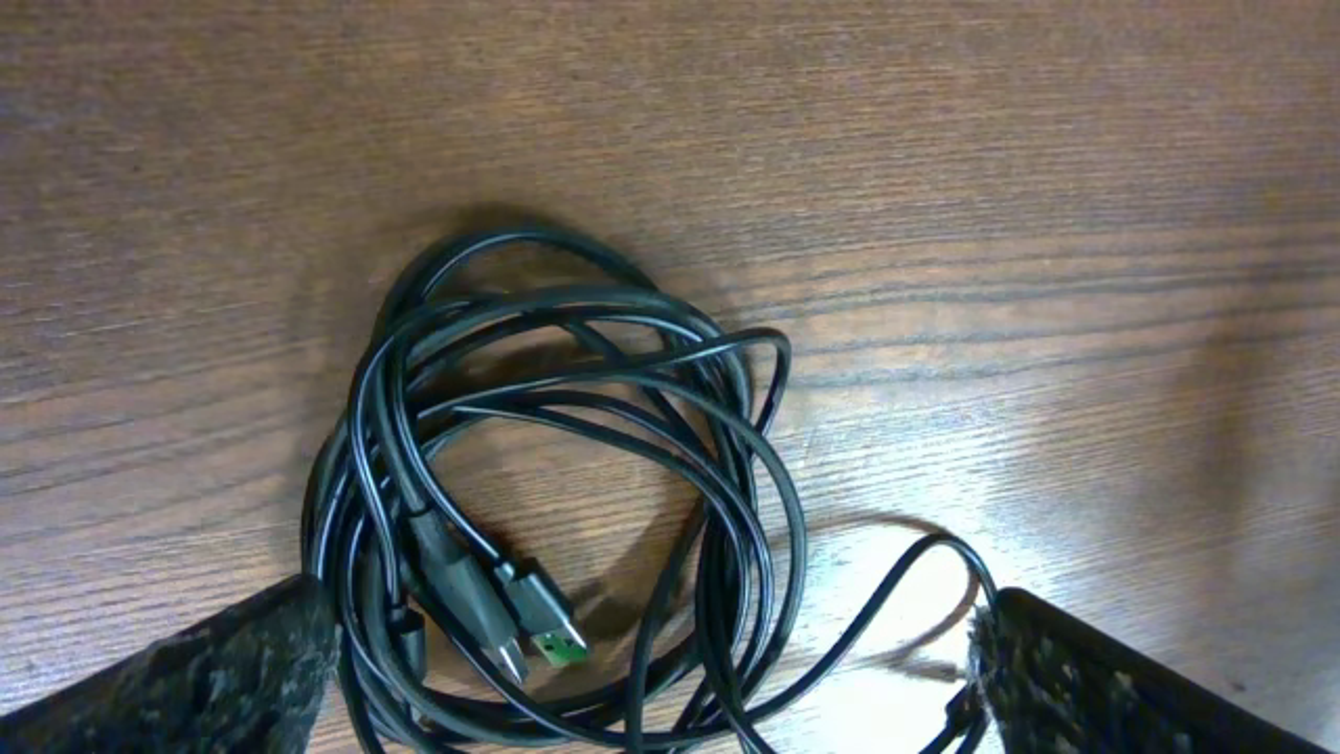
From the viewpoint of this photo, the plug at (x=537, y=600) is 0.16 m away.
